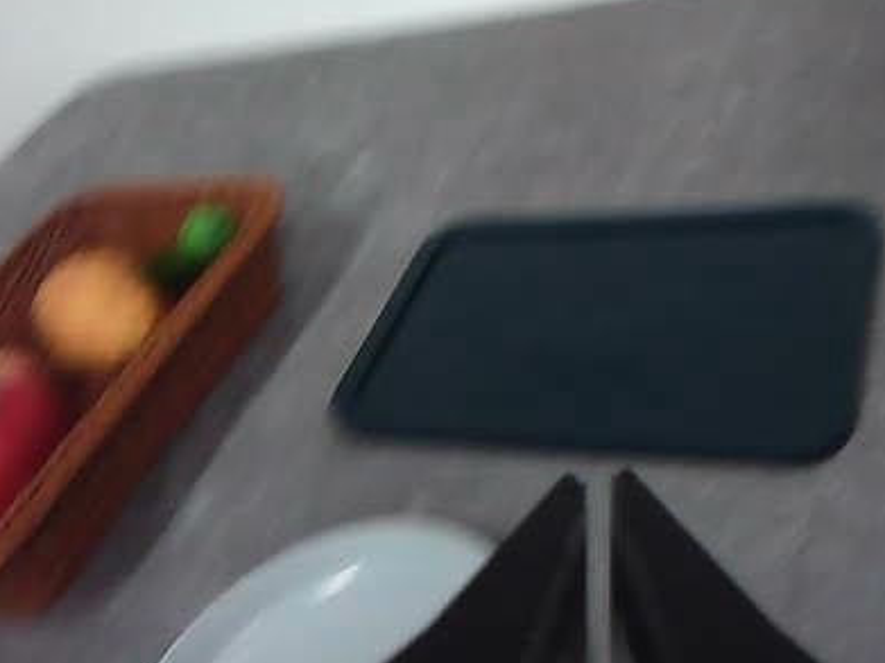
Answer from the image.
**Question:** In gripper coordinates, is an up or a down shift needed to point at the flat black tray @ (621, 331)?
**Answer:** down

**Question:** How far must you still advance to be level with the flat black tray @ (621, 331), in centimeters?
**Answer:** 35.5 centimeters

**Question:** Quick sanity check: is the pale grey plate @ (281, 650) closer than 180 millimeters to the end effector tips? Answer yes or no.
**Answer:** no

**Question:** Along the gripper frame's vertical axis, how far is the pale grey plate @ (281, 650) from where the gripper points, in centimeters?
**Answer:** down 23.6 centimeters

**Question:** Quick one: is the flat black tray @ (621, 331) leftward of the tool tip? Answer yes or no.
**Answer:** no

